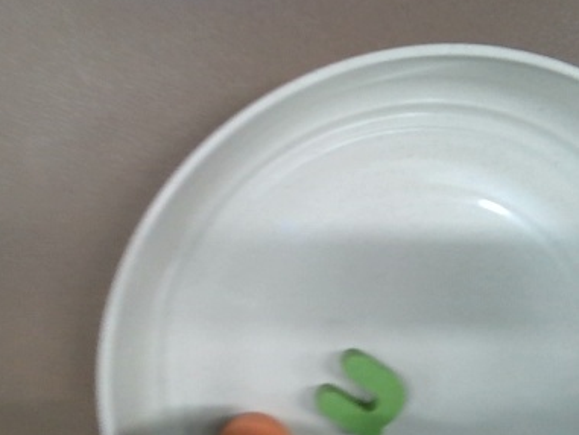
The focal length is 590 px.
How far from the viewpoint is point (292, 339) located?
190 mm

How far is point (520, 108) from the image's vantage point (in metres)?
0.176

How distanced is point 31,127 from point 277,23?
0.085 meters

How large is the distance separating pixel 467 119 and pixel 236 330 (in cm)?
9.6

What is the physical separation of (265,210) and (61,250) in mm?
69

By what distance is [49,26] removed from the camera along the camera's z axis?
18.5 cm

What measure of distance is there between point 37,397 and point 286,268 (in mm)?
96

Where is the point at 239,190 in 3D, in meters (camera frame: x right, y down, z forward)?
(-0.015, -0.008, 0.179)

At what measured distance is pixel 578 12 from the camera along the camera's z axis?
0.192 m

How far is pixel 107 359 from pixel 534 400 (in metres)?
0.138

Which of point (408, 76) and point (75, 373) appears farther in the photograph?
point (75, 373)

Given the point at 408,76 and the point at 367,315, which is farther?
the point at 367,315

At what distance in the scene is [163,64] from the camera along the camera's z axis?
18.7 centimetres

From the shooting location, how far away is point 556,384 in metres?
0.194

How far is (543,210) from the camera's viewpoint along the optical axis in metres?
0.188

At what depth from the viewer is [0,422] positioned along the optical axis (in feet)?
0.631

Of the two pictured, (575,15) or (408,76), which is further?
(575,15)

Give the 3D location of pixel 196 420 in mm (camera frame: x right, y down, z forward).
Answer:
(-30, 67, 188)

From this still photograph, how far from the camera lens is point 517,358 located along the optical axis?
193mm

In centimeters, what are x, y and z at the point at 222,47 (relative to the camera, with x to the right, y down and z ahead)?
(-2.1, -5.3, 18.8)

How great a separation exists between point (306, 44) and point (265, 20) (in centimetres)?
1.5
